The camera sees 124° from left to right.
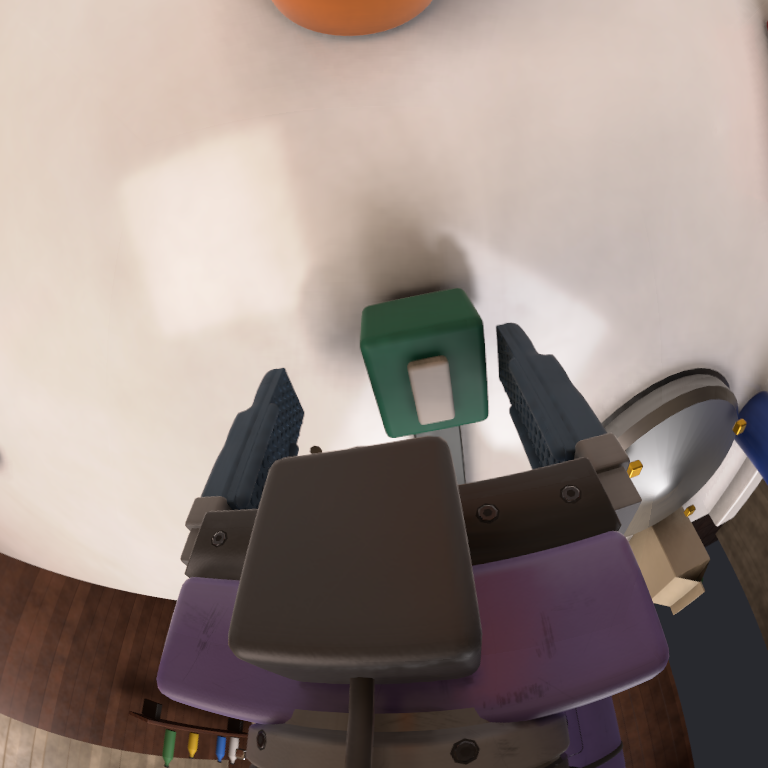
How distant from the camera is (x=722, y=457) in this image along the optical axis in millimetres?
245

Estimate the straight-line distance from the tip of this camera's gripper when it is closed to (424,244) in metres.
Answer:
0.065

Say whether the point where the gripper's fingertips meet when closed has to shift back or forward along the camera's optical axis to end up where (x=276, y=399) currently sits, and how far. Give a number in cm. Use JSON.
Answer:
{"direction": "back", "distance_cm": 1.9}

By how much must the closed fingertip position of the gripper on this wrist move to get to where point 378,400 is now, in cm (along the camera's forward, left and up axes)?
(-0.7, 0.7, -1.3)

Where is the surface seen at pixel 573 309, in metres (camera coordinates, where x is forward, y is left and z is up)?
(0.183, -0.111, 0.043)

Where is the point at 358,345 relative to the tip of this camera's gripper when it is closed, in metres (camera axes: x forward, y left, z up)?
(0.037, 0.018, 0.016)

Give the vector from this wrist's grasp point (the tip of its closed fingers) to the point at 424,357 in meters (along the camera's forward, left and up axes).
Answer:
(-0.020, -0.012, 0.005)

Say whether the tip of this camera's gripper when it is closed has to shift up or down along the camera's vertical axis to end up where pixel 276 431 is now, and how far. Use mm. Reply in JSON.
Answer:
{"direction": "down", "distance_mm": 24}

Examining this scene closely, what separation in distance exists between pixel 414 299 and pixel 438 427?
5.9 centimetres

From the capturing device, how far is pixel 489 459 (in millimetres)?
254

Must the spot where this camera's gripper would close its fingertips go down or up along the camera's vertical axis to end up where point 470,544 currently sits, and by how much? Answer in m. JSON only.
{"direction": "down", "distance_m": 0.035}

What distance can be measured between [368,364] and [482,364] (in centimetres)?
4.7

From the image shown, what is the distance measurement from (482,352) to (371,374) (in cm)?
4.6

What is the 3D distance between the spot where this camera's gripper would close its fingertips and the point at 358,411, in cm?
7.2

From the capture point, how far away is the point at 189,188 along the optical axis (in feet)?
0.453

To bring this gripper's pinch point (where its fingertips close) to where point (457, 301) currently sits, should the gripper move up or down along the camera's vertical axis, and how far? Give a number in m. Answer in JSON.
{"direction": "up", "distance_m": 0.029}

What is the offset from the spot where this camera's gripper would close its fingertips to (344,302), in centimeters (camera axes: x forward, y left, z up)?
(2.2, 2.5, 3.7)

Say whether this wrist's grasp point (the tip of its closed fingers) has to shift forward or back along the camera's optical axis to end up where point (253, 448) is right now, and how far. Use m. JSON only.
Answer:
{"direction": "back", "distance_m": 0.044}

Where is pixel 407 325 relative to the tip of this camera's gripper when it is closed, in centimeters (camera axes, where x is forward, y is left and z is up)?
(-2.1, -0.5, 1.7)

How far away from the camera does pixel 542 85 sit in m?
0.112
